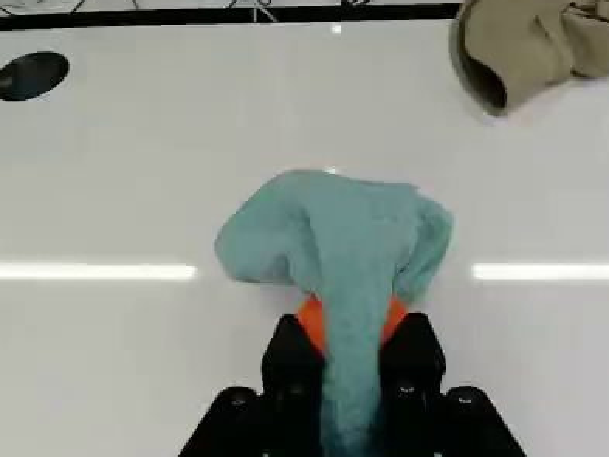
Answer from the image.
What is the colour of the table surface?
The table surface is white.
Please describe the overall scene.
A black gripper with orange fingertips holds a teal cloth over a glossy white surface. A tan, fabric-like item lies at the upper right, and a dark oval object is partly visible at the upper left. Reflections of lights appear on the surface.
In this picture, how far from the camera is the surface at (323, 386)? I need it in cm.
Approx. 12.6 centimeters
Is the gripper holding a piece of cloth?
Yes, it is.
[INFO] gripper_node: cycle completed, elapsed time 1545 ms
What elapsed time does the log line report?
1545 ms
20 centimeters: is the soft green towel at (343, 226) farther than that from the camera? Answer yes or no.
No
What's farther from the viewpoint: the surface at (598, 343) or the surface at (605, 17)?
The surface at (605, 17)
